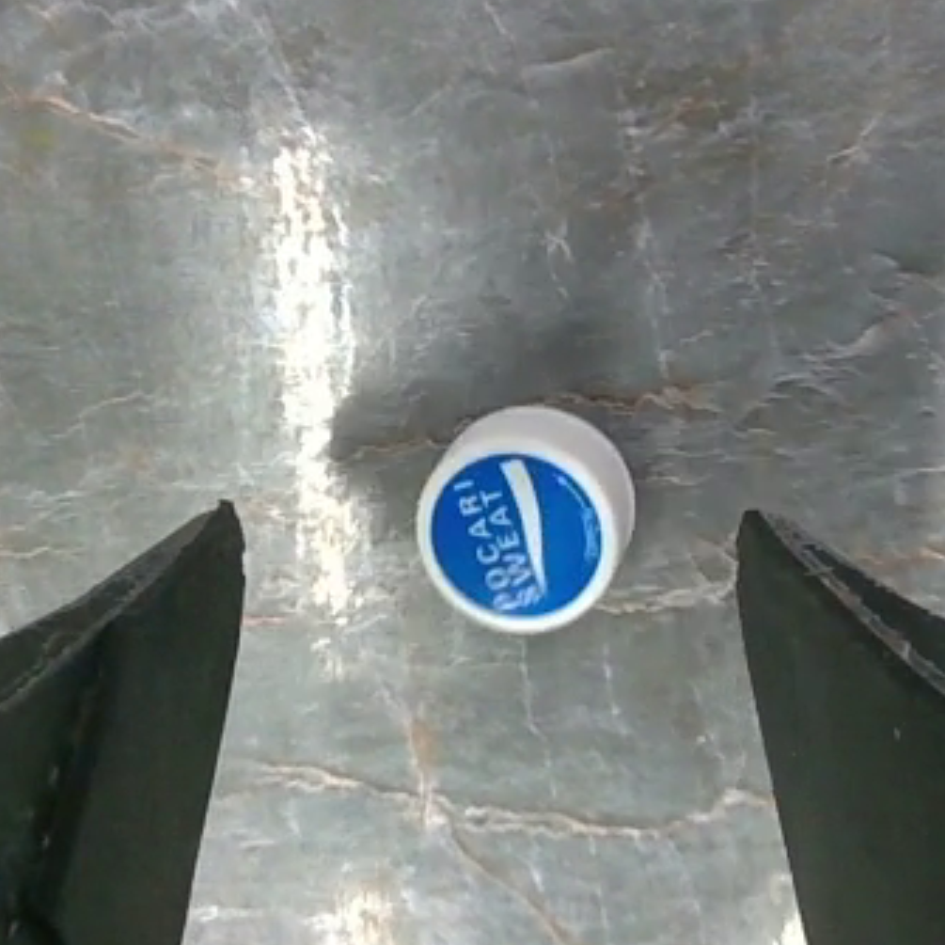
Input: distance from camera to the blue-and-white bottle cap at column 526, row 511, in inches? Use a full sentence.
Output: The distance between the lens and the blue-and-white bottle cap at column 526, row 511 is 6.0 in.
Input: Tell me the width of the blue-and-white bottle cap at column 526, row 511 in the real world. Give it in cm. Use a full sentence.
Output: The real-world width of the blue-and-white bottle cap at column 526, row 511 is close to 2.8 cm.
